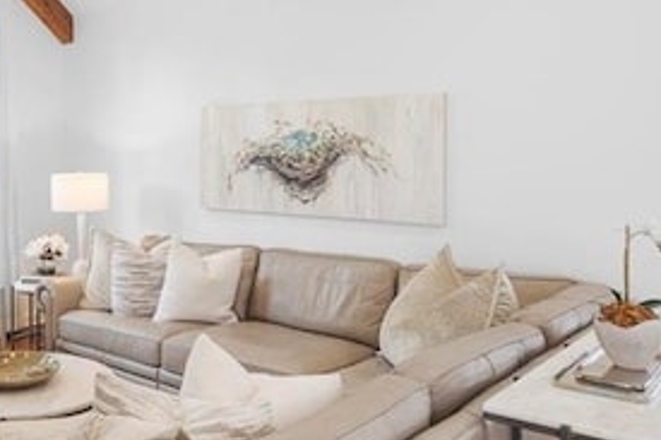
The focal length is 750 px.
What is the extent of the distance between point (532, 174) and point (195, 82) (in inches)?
96.5

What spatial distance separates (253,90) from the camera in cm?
501

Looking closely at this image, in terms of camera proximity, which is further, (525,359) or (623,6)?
(623,6)

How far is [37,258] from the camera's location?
5340 mm

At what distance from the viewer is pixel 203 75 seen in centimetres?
527

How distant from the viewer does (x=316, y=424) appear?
5.70 ft

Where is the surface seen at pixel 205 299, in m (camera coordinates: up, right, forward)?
(-0.45, -0.74, 4.41)

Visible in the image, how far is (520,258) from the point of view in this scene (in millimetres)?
4137

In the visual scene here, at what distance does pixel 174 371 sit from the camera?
4.06 meters

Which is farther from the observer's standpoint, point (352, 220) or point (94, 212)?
point (94, 212)

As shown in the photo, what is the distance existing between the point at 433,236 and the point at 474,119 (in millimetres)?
698

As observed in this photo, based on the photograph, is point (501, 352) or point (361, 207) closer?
point (501, 352)

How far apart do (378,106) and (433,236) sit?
803 millimetres

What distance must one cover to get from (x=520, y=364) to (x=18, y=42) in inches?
187

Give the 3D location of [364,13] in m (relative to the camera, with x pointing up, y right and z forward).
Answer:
(1.25, 0.19, 4.49)

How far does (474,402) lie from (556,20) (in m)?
2.38

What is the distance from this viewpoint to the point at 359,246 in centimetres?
469

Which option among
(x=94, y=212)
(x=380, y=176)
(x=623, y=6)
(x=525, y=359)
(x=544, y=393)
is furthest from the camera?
(x=94, y=212)

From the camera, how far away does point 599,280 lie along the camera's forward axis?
12.9 ft

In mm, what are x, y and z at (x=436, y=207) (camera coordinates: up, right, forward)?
(85, 560, 4337)

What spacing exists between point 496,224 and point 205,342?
2.55 metres

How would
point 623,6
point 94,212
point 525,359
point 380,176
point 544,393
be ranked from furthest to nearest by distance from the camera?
1. point 94,212
2. point 380,176
3. point 623,6
4. point 525,359
5. point 544,393

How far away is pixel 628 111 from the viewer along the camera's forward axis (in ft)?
12.4
